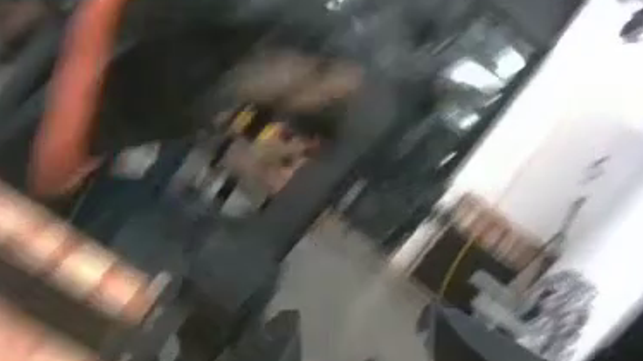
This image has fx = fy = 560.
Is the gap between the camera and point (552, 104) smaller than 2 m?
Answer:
Nope
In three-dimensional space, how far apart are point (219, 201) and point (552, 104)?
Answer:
3.04 m
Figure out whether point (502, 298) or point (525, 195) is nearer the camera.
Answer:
Point (502, 298)
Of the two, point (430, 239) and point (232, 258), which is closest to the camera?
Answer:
Point (232, 258)
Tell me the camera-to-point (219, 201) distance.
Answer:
2.91 m
